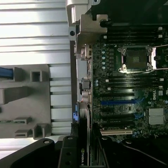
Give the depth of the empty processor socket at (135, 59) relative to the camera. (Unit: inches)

15.0

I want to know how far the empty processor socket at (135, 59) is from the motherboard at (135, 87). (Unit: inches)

3.0

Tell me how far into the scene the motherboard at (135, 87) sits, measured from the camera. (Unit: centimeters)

38.4

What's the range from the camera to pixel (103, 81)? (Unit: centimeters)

37.6

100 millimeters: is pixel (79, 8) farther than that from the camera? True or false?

True

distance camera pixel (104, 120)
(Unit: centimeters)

38.3

